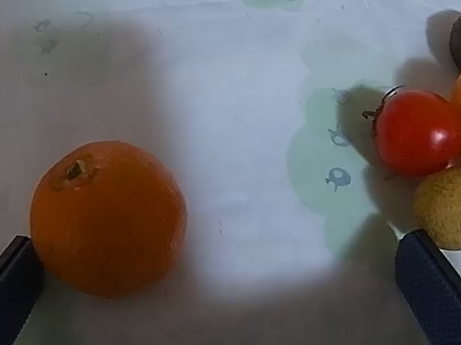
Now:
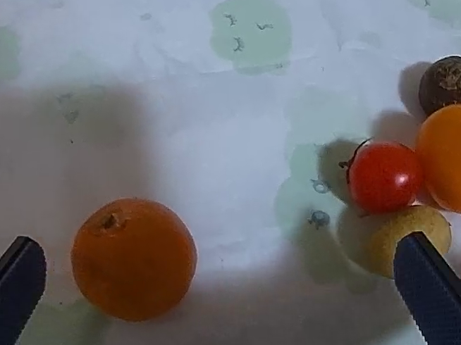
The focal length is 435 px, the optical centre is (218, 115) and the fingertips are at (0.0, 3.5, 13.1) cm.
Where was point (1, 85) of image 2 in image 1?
out of view
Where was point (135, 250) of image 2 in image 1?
[106, 209]
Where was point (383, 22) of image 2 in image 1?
out of view
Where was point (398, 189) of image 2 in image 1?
[435, 147]
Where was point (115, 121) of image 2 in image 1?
[101, 52]
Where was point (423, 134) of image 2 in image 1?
out of view
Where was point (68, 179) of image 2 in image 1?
[39, 116]
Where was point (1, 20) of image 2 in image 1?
out of view
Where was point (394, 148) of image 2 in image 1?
[430, 100]
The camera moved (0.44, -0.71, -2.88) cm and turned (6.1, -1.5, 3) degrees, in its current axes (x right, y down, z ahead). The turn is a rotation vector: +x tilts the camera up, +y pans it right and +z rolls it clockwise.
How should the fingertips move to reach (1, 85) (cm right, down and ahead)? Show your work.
Same point in image 1: out of view, so can't triangulate
Depth ~ 21.5 cm
Right of the camera ~ -11.8 cm
Down from the camera ~ -1.6 cm
Offset = (right, down, depth) - fingertips = (-11.8, -1.6, 21.5) - (0.0, 3.5, 13.1) = (-11.8, -5.1, 8.4) cm
Is that point where the fingertips would close? no
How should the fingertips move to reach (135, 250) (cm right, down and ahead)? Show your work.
Same point in image 1: (106, 209)
Lens distortion: too large to triangulate
Depth ~ 11.7 cm
Right of the camera ~ -2.3 cm
Down from the camera ~ 3.8 cm
Offset = (right, down, depth) - fingertips = (-2.3, 3.8, 11.7) - (0.0, 3.5, 13.1) = (-2.3, 0.3, -1.4) cm
Is that point where the fingertips would close? maybe
